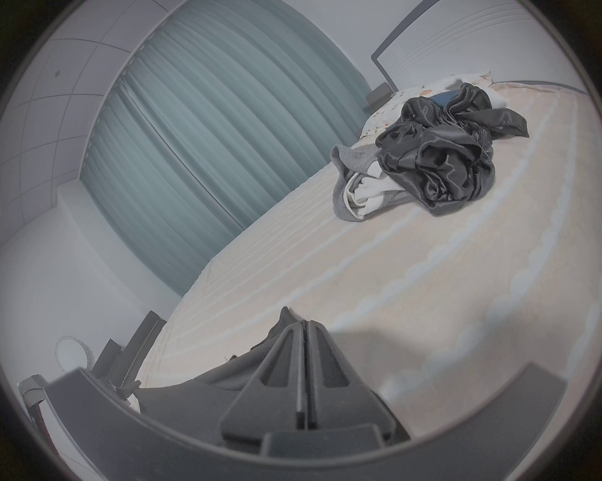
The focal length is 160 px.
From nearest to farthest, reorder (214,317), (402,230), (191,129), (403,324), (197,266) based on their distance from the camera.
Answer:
(403,324), (402,230), (214,317), (191,129), (197,266)

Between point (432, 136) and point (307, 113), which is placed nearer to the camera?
point (432, 136)

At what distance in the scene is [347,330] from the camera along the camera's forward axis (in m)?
0.139

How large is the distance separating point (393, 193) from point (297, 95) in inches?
54.82

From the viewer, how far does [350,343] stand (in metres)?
0.127

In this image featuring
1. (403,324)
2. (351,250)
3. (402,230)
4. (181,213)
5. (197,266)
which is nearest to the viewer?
(403,324)

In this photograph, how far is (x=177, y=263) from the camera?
1751mm

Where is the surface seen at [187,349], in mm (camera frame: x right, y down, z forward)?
(-297, 285, 320)

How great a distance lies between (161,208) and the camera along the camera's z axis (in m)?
1.406

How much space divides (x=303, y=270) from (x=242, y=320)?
0.149m

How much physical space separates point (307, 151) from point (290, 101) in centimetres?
44.6

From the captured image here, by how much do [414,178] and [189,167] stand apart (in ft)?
5.641

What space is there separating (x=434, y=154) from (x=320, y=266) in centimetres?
20.9

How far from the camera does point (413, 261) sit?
0.145 m

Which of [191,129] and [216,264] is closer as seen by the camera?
[216,264]

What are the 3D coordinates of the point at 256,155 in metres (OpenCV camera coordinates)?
(-0.380, -0.723, 1.261)

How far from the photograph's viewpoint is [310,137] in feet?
3.980

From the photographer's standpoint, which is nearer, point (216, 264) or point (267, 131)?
point (216, 264)

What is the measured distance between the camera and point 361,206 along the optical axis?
248 millimetres

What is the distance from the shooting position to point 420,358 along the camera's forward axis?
8.2cm

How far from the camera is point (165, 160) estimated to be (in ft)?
3.890

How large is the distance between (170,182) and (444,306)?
6.450 feet

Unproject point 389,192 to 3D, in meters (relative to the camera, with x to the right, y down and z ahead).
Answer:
(0.126, -0.069, 0.209)
